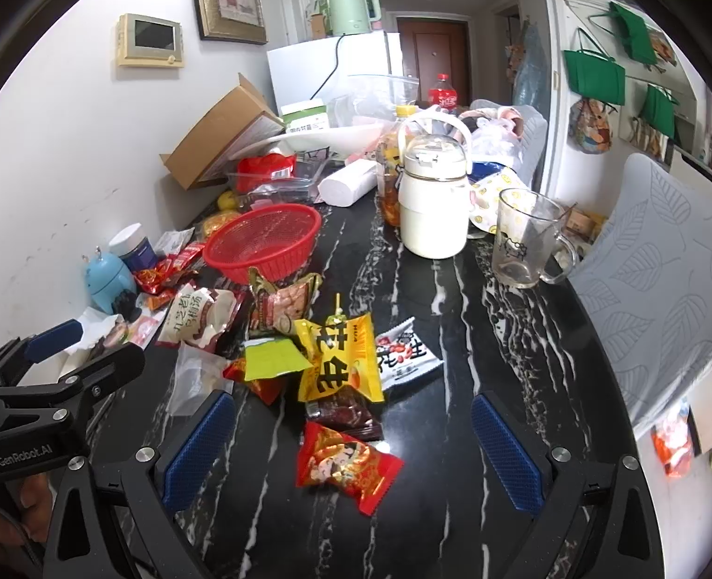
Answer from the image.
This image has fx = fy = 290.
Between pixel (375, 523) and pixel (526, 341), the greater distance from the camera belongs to pixel (526, 341).
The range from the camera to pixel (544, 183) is 1.641 m.
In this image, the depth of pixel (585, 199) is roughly 1.576 m.
